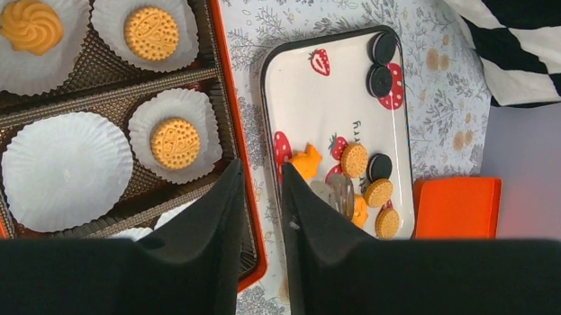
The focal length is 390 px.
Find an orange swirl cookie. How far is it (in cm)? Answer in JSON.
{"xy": [30, 22], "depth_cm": 28.5}
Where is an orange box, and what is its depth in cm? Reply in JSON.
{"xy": [456, 202], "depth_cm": 73.0}
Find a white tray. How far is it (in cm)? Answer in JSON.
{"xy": [319, 105], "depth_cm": 49.8}
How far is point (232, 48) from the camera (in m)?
0.42
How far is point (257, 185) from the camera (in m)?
0.45
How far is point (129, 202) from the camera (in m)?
0.35
